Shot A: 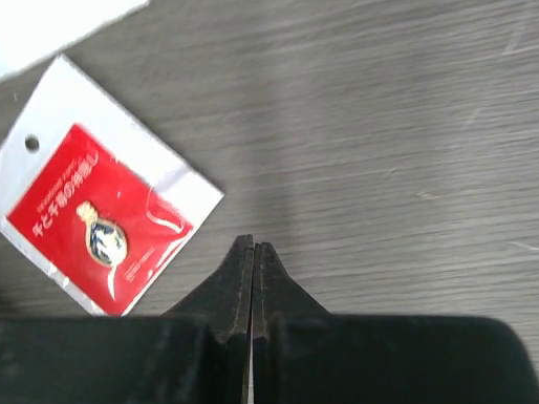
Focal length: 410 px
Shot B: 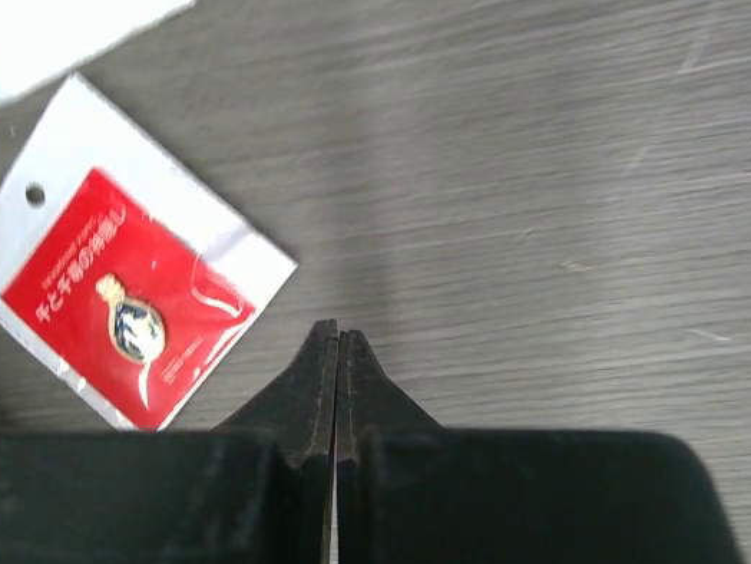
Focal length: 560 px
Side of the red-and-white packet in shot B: left.
